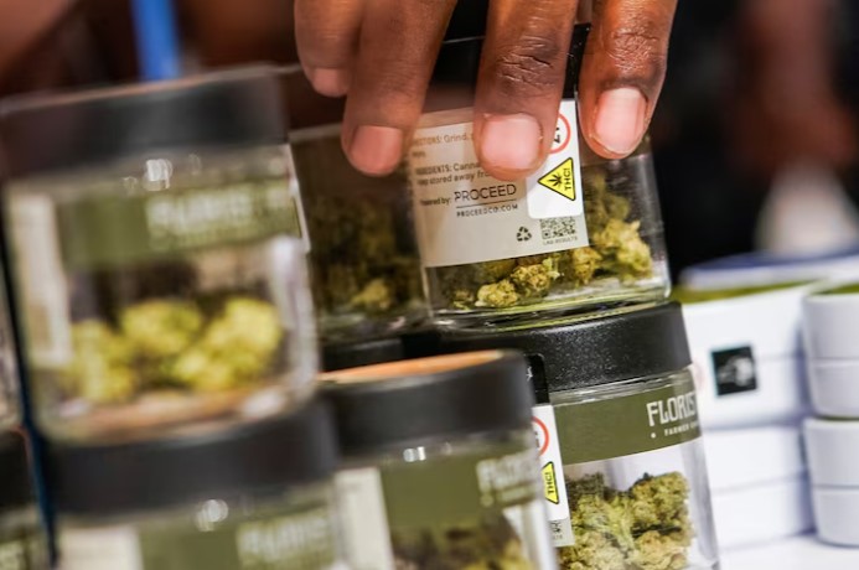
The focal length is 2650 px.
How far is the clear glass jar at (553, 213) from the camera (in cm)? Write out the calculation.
Endpoints: (473, 37), (507, 316)
Actual size: about 6.5 cm
Size in pixels = sqrt((507 - 473)^2 + (316 - 37)^2) = 281 px
Depth = focal length * actual size / size in pixels = 2650 * 6.5 / 281 = 61.3 cm
